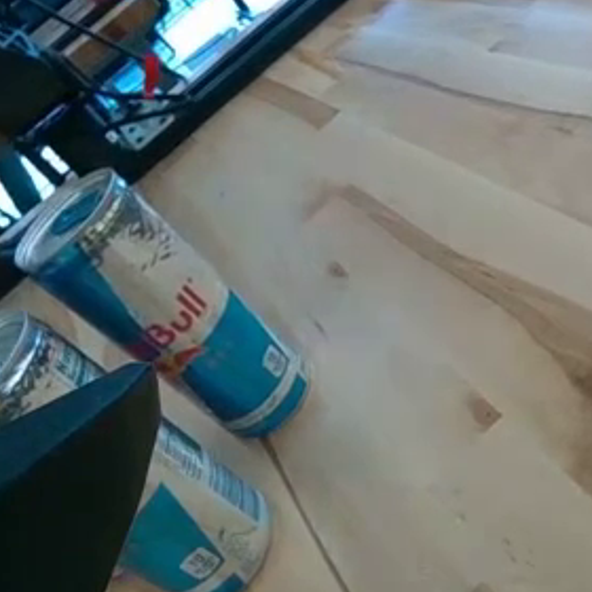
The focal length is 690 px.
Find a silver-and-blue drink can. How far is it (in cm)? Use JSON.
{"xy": [104, 254], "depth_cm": 25.6}
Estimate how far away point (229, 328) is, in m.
0.301
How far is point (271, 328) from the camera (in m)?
0.392
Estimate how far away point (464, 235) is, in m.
0.353
